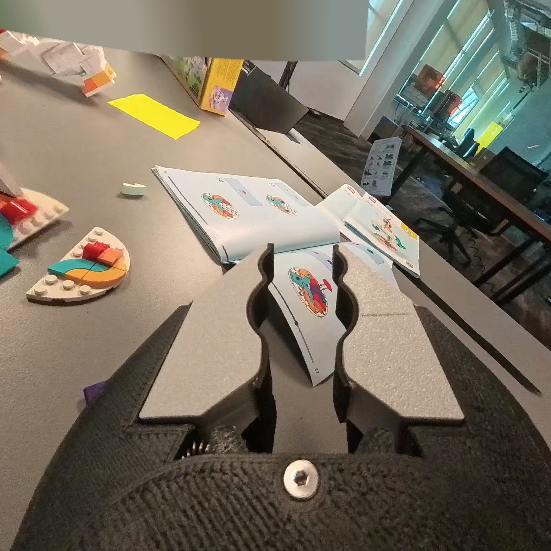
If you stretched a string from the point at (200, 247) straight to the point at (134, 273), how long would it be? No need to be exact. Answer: Somewhere around 6 centimetres.
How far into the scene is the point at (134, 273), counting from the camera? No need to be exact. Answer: 20 centimetres.
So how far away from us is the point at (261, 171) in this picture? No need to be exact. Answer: Its depth is about 40 centimetres.
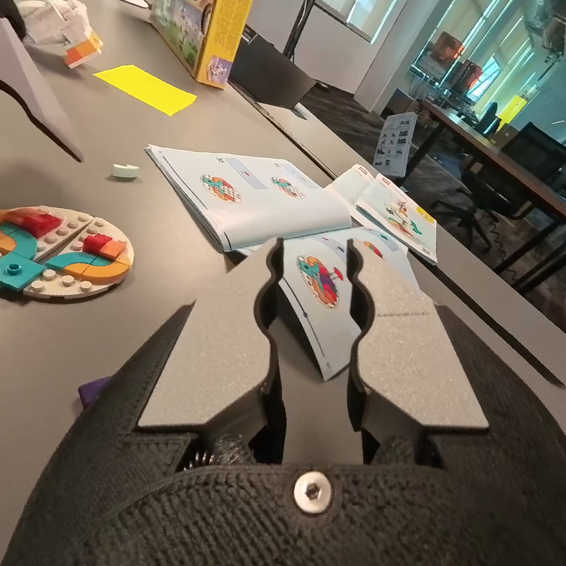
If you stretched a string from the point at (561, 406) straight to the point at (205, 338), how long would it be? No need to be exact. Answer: Somewhere around 38 centimetres.
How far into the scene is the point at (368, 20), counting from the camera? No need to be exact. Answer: 411 centimetres.
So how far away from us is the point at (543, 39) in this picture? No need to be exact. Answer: Its depth is about 440 centimetres.
